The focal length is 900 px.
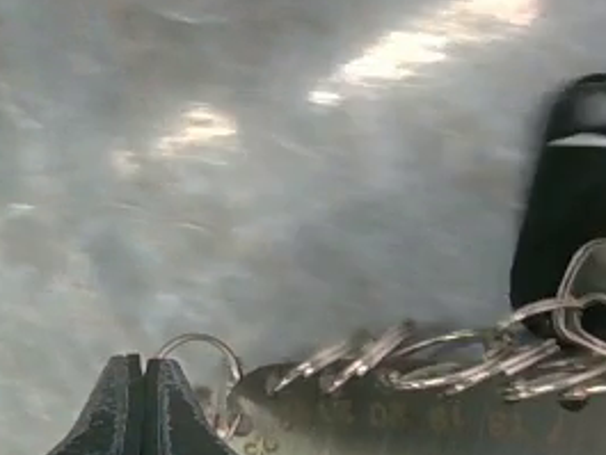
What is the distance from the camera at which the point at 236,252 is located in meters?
0.189

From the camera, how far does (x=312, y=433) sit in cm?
18.4

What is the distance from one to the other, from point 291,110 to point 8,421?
0.102 metres

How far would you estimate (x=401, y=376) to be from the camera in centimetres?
17.8

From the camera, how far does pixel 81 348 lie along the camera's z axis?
202 mm

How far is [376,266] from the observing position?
0.590 ft

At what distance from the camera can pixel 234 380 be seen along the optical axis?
19.0cm

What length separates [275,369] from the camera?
0.186 m

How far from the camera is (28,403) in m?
0.207

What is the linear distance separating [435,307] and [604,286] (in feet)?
0.097

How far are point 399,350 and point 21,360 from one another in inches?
3.58

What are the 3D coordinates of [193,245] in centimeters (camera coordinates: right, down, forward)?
(-2.4, 0.4, 19.2)

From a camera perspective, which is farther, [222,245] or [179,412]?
[222,245]

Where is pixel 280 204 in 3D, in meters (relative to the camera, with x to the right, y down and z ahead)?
(-0.005, -0.005, 0.186)

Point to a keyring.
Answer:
[460, 360]

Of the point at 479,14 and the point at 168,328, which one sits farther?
the point at 168,328

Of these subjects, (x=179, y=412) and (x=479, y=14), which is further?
(x=479, y=14)

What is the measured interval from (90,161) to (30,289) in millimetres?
34
